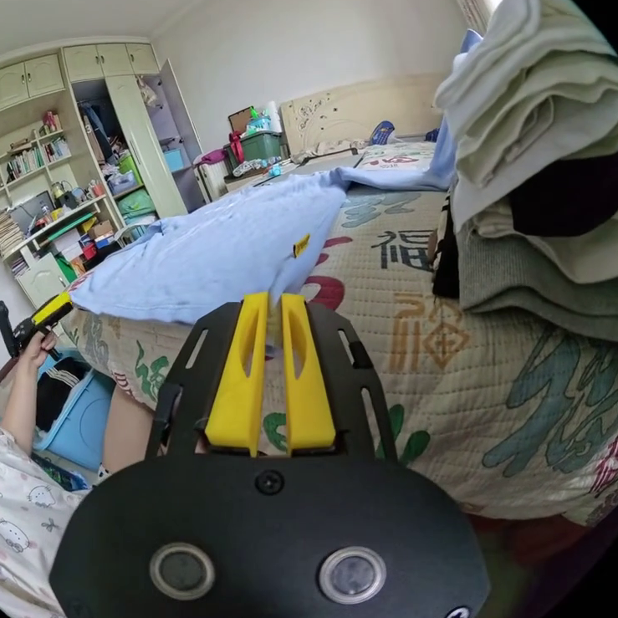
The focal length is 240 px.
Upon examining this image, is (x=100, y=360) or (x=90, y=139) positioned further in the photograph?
(x=90, y=139)

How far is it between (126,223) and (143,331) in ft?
8.43

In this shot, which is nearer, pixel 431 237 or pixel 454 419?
pixel 454 419

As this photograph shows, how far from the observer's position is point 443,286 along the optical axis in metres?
0.19

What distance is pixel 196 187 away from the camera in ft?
8.98

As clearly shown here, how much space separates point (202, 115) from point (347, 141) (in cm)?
181.5

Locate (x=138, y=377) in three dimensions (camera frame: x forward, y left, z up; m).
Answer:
(0.318, 0.278, -0.118)

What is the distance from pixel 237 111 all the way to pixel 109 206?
171.4cm

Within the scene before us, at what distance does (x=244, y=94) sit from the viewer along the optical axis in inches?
71.76

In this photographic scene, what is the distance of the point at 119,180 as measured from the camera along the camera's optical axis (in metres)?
1.72

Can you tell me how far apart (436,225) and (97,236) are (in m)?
2.73

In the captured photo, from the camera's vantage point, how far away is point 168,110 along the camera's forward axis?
6.788 ft

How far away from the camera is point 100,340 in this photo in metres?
0.37

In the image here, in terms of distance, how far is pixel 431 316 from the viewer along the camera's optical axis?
0.590ft

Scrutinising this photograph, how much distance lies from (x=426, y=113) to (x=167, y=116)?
10.047ft

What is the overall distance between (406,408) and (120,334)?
1.391ft

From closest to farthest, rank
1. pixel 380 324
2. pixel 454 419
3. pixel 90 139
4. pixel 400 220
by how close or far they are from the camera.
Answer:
pixel 454 419 → pixel 380 324 → pixel 400 220 → pixel 90 139

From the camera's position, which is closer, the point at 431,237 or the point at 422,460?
the point at 422,460

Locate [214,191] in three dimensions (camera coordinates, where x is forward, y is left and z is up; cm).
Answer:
(222.4, 98.4, 126.4)

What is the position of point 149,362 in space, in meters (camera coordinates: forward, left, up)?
(0.289, 0.229, -0.081)

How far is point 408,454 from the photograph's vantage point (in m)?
0.15

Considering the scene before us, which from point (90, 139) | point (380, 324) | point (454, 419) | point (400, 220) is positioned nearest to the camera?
point (454, 419)

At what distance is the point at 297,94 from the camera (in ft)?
5.71
